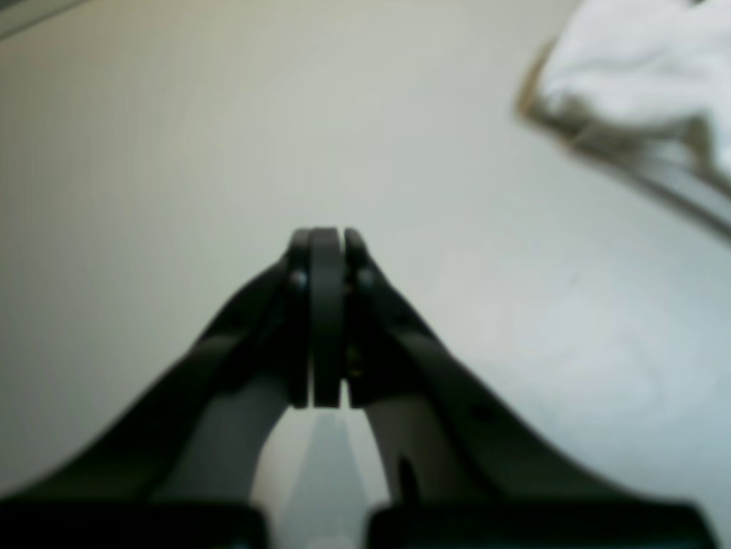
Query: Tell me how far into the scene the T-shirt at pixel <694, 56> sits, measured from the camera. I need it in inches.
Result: 10.5 in
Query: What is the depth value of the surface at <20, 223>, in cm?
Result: 28.5 cm
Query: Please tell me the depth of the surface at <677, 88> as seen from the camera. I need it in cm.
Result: 25.8 cm
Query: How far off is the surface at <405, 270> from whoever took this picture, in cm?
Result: 24.3 cm
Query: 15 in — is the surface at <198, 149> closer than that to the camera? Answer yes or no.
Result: yes
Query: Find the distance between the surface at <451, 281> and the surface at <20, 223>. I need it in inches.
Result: 12.1 in
